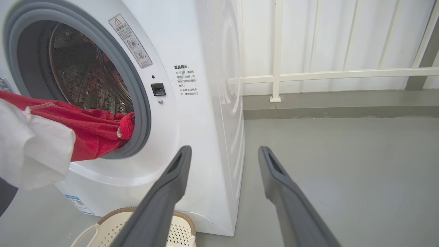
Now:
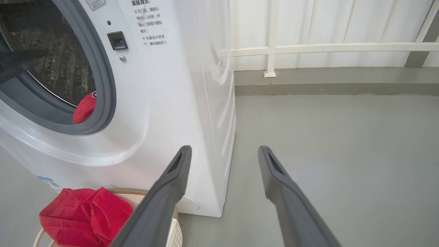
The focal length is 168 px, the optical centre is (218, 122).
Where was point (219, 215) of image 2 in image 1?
[232, 234]
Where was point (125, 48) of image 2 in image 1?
[164, 94]
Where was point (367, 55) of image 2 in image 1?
[367, 79]
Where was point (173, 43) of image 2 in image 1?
[202, 94]
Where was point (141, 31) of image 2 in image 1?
[179, 85]
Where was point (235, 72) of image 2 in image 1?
[243, 97]
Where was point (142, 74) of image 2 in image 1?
[175, 113]
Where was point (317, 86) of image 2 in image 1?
[320, 110]
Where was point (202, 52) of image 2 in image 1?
[221, 96]
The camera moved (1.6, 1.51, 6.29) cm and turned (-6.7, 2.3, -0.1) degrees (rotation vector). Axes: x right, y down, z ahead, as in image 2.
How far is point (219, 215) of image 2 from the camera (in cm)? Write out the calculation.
Same point in image 1: (232, 234)
Lens distortion: small
Without the rotation = (232, 234) rotated by (6.7, -2.3, 0.1) degrees = (224, 207)
Parallax in y = 207 - 215 = -8 px, too small to triangulate
Depth: about 42.2 cm
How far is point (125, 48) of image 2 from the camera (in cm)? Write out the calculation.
Same point in image 1: (164, 94)
Lens distortion: small
Without the rotation = (164, 94) rotated by (6.7, -2.3, 0.1) degrees = (155, 73)
Parallax in x = 155 - 125 = 30 px
Pixels from centre = 155 - 218 = -63 px
Depth = (focal length * move right - pixels from centre * move ahead) / parallax = (168 * 1.6 - (-63) * 6.29) / 30 = (268.8 - (-396.27)) / 30 = 665.07 / 30 = 22.2 cm
